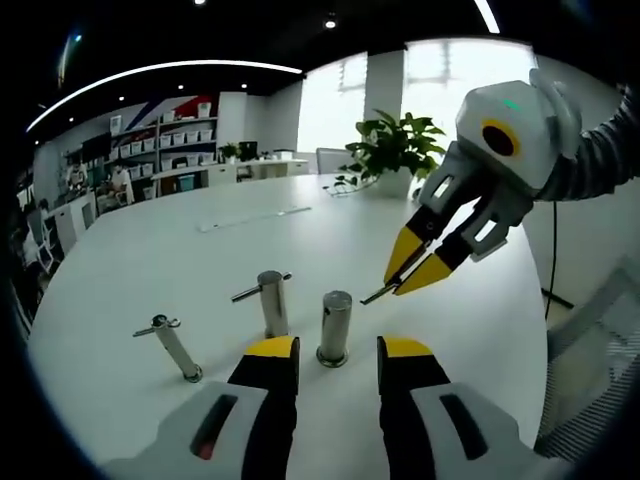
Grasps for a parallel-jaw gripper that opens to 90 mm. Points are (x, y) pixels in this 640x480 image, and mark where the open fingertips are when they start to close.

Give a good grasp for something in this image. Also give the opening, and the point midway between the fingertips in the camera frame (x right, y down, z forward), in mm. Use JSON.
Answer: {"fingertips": [[299, 334], [367, 326]], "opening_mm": 52, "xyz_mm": [1, 62, 145]}

